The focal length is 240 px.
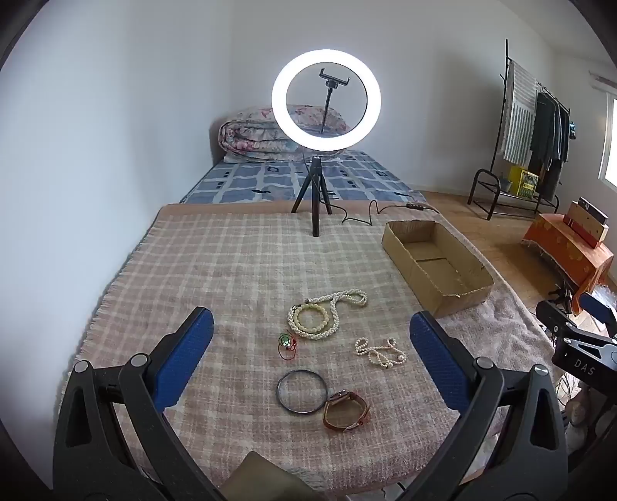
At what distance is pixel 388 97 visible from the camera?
154.0cm

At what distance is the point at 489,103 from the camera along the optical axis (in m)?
1.504

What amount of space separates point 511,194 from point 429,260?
2.009 metres

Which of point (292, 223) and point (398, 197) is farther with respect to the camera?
point (398, 197)

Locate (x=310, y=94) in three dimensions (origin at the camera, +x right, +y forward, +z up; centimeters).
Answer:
(0.4, 148.6, 107.5)

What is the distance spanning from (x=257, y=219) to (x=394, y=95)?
162.1 centimetres

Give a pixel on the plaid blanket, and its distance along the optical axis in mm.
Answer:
(239, 270), 476 mm

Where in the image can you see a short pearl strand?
(380, 353)

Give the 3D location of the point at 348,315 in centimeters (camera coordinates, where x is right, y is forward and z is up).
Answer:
(6.6, 39.3, -12.5)

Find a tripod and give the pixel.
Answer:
(326, 102)

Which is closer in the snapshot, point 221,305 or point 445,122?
point 221,305

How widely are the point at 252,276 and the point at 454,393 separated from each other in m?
0.436

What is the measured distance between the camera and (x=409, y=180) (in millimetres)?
1957

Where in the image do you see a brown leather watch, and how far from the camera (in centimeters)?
[345,411], 25.3 centimeters

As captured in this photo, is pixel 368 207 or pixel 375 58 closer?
pixel 368 207

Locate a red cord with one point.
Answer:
[286, 342]

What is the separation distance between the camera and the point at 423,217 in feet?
2.417

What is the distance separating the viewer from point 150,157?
0.561 meters

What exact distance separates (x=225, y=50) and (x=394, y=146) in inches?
58.69

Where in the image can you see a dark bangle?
(302, 391)

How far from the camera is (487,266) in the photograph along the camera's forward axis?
0.505 meters

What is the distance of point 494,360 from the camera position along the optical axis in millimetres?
291

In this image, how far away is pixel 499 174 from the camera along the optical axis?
1.668m
